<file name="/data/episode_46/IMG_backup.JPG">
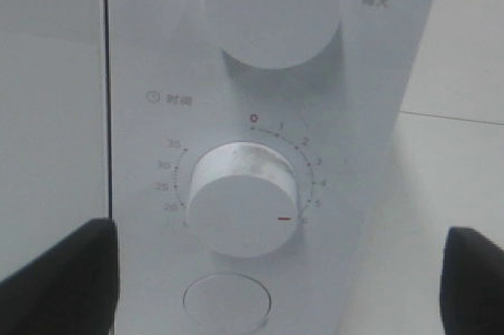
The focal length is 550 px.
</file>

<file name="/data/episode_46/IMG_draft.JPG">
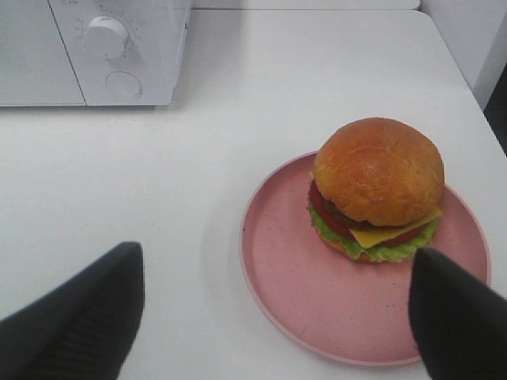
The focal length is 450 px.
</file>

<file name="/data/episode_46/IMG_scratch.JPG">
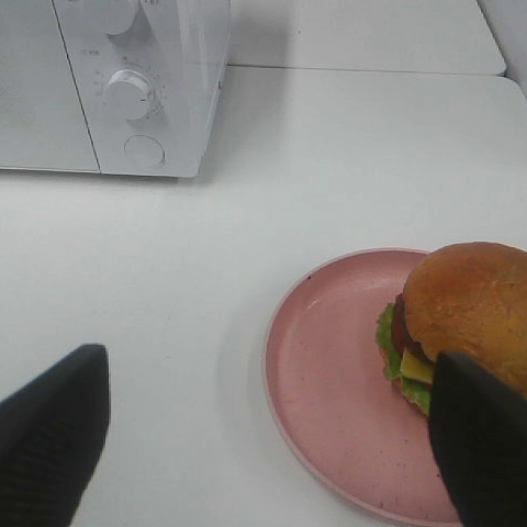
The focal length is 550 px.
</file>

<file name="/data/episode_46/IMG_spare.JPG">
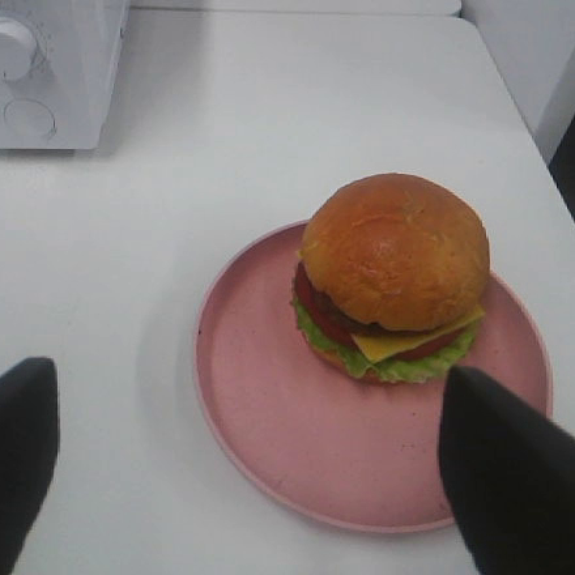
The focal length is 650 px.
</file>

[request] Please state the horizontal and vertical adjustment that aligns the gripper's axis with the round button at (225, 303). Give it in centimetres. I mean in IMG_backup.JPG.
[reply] left 2.3 cm; down 7.5 cm
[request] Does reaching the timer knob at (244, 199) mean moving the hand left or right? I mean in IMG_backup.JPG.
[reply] left
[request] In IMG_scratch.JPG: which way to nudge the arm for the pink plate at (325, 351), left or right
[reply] right
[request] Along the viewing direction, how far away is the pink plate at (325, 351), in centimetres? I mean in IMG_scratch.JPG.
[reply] 39.3 cm
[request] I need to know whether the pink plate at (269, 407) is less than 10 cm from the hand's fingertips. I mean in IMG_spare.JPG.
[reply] no
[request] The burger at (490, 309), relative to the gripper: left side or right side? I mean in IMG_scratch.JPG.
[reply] right
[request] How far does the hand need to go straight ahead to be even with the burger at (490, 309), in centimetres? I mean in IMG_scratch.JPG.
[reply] 17.3 cm
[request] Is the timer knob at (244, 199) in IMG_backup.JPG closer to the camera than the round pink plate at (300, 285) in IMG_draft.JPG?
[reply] yes
